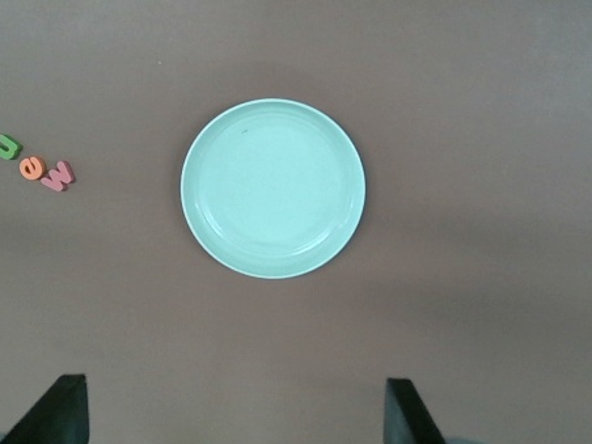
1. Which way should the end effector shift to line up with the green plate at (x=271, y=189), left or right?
Right
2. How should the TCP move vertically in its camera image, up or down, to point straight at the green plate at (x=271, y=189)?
Up
